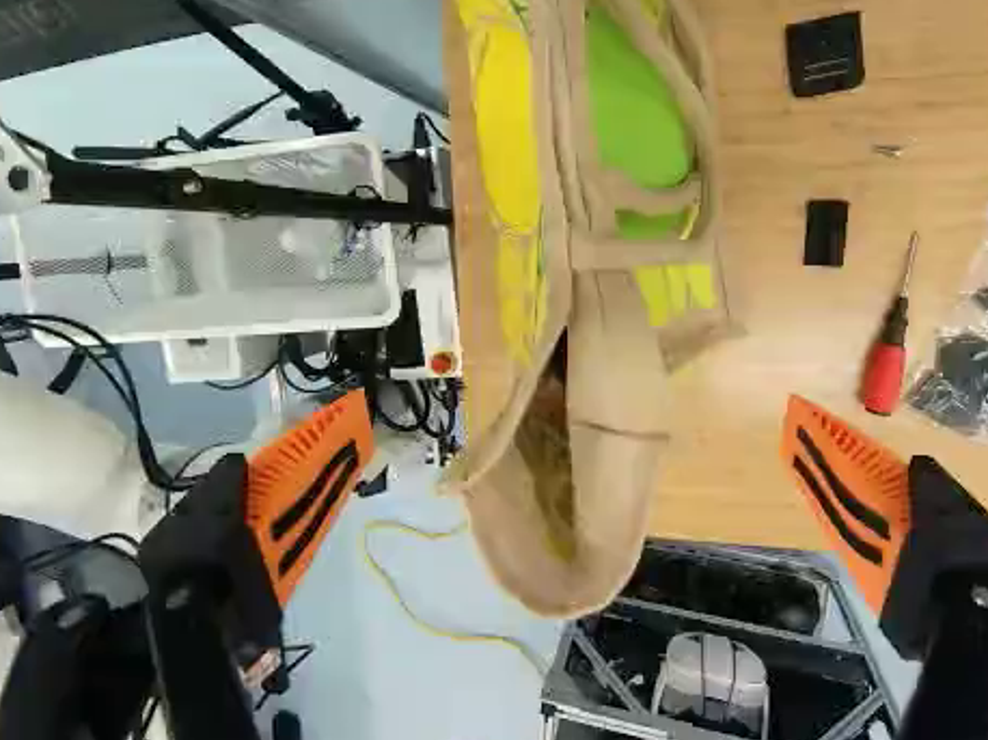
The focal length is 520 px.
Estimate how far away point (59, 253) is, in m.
0.65
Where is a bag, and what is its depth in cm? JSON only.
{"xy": [600, 322], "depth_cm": 25.5}
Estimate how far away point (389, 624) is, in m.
1.44
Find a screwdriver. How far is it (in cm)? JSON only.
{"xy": [883, 380], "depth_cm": 45.8}
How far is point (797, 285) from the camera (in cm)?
48.6
